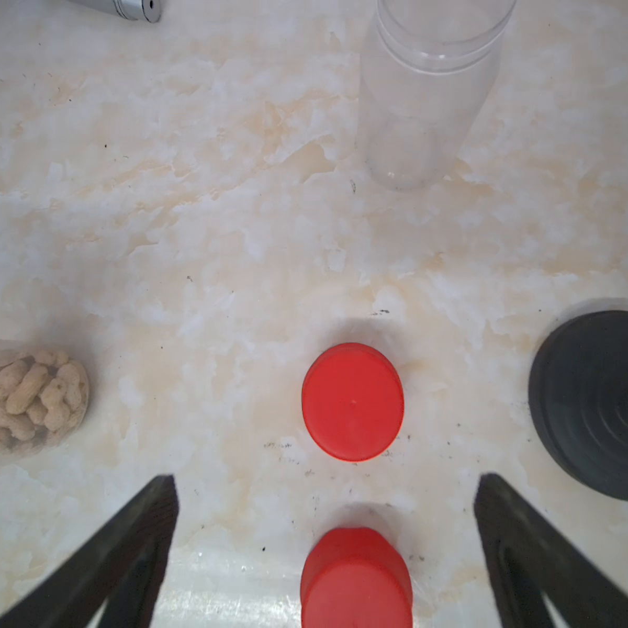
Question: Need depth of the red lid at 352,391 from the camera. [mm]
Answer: I'd say 225 millimeters.

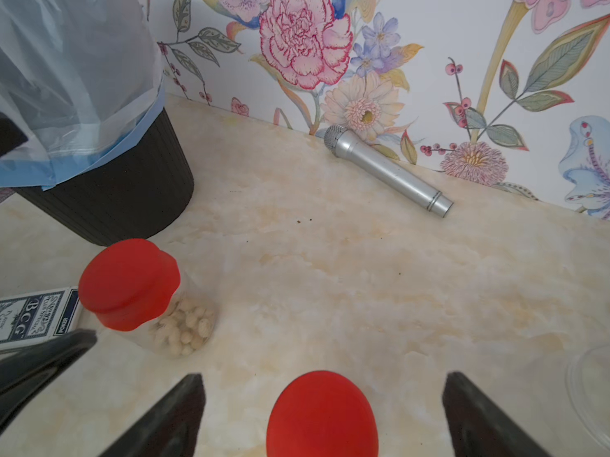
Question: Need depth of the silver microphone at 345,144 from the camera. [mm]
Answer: I'd say 453 millimeters.

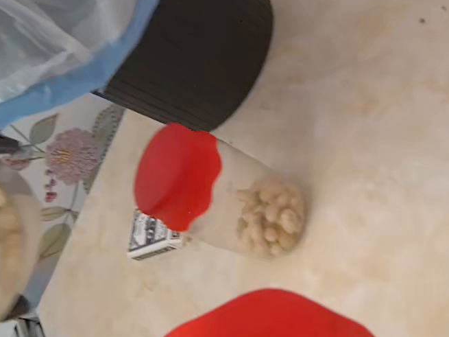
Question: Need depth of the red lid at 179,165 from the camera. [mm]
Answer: I'd say 317 millimeters.

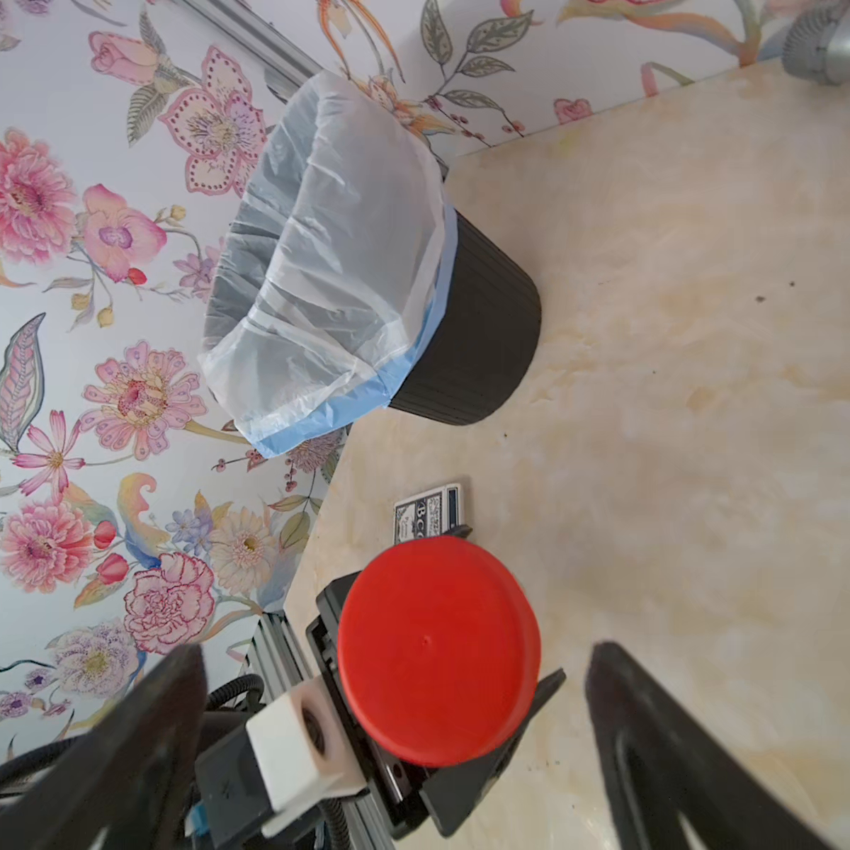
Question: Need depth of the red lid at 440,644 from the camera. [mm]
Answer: I'd say 157 millimeters.

